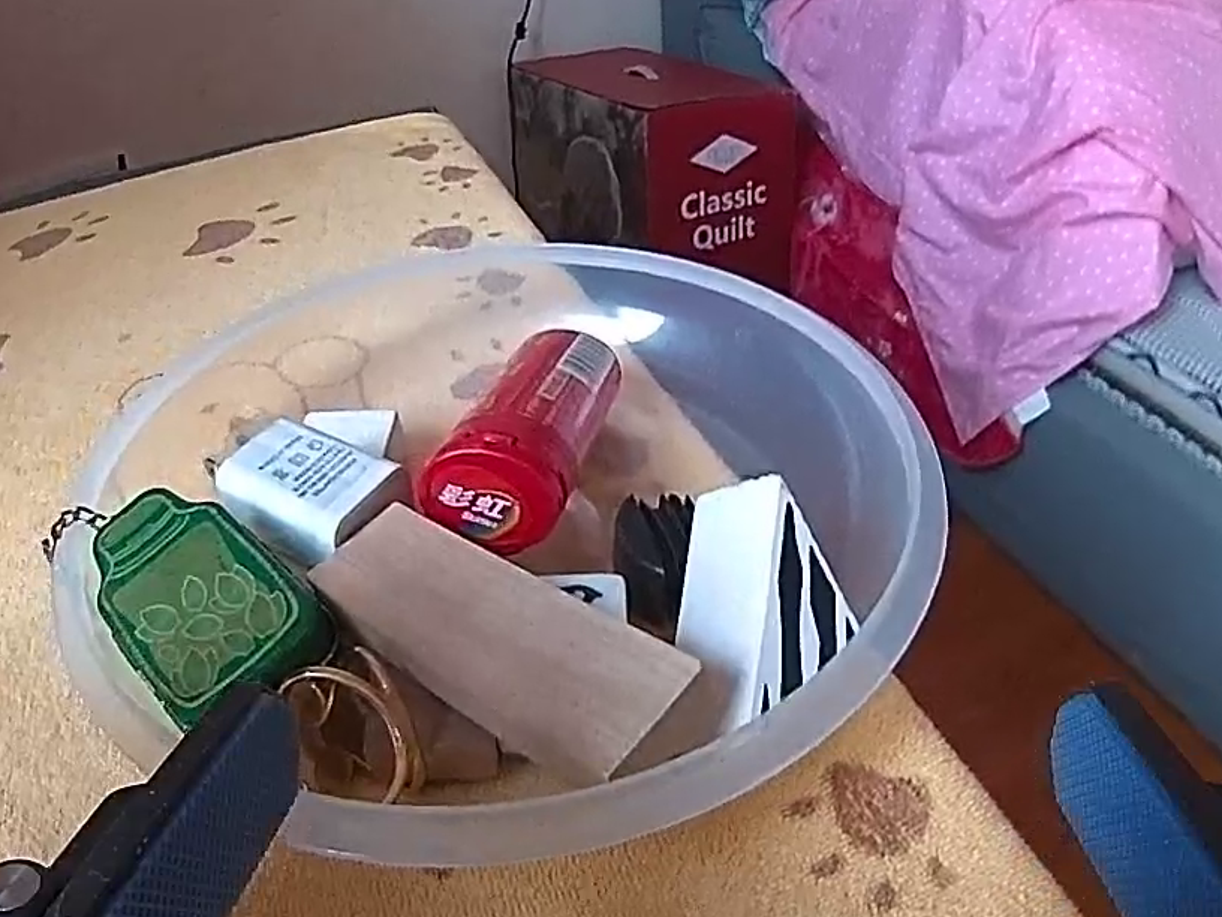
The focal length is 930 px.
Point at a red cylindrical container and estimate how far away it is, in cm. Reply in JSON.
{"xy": [496, 484], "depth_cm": 21.1}
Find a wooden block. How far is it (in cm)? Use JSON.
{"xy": [571, 687], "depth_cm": 16.5}
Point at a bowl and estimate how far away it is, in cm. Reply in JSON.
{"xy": [737, 382], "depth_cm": 29.5}
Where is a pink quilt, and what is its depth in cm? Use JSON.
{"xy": [1046, 57], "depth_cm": 100.7}
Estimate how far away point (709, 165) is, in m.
1.397
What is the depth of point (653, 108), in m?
1.317
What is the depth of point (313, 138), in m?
0.552
